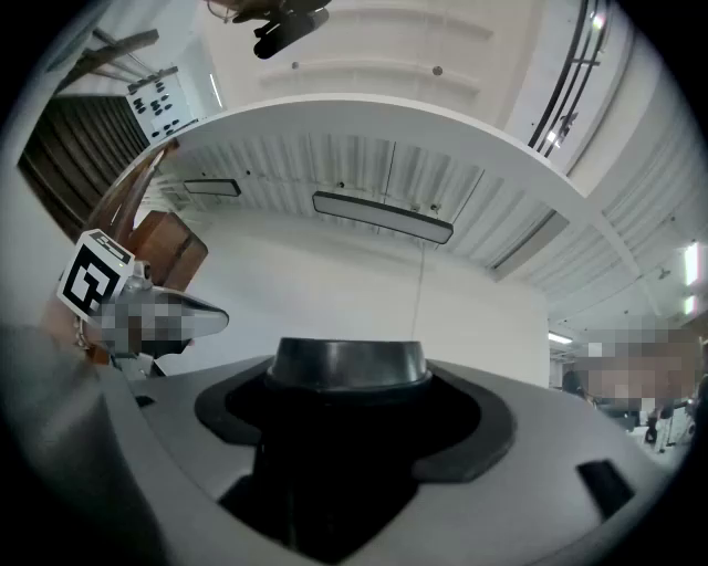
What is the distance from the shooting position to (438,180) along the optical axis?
1183 mm

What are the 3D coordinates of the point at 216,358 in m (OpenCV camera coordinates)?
(-1.323, 0.764, 1.258)

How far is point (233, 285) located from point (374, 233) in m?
1.722

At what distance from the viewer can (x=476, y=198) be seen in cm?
116.8

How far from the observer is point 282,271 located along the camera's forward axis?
170.6 cm

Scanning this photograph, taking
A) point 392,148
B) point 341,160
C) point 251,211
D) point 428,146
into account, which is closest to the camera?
point 428,146

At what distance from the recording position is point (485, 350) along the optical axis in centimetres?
132.9

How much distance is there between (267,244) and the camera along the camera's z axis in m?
1.872

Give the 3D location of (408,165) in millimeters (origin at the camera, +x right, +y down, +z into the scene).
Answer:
(451, -934, 1167)

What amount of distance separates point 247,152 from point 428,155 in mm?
1841

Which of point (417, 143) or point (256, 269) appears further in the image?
point (256, 269)

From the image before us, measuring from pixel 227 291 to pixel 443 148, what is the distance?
90.24 inches

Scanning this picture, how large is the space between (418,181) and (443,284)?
3.452 ft

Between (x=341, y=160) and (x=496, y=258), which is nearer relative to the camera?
(x=341, y=160)

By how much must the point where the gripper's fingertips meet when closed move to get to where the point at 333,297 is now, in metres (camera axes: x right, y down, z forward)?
(-0.182, 0.120, 1.474)

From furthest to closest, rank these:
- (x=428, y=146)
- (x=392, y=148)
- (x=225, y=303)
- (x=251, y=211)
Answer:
(x=251, y=211) > (x=225, y=303) > (x=392, y=148) > (x=428, y=146)

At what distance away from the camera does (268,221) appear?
2.056 meters

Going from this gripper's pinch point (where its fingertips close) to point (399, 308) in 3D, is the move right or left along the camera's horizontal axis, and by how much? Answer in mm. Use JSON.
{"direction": "right", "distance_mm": 448}

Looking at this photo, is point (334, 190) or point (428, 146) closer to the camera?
point (428, 146)

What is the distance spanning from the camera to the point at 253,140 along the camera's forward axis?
1.263 meters

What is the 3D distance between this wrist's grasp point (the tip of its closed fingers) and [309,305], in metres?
1.503

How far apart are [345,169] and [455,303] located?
169.4 cm

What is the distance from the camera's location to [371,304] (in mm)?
1553

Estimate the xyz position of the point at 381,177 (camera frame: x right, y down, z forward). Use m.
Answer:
(0.247, -0.913, 1.341)

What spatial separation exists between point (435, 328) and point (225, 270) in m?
2.383

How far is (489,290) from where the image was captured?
1.624m

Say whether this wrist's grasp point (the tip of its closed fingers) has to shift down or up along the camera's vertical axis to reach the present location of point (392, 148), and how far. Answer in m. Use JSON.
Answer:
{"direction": "up", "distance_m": 1.078}
